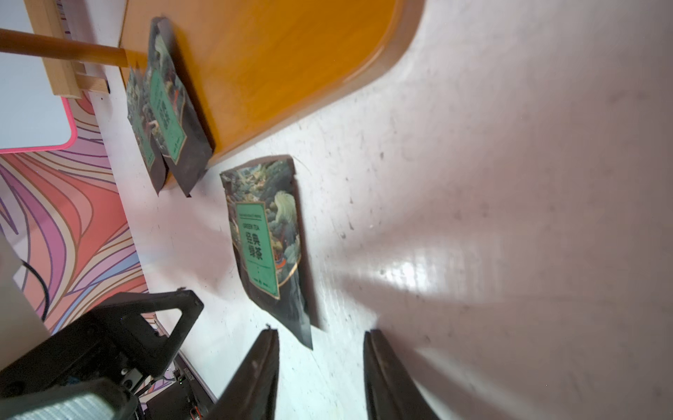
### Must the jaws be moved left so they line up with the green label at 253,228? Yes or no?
Yes.

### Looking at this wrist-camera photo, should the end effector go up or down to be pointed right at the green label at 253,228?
Up.

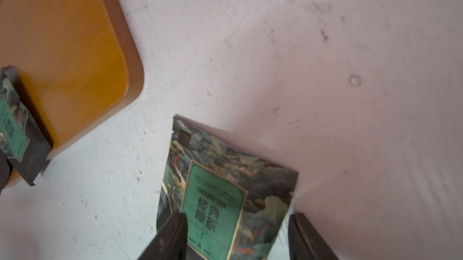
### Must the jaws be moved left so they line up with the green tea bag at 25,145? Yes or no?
Yes.

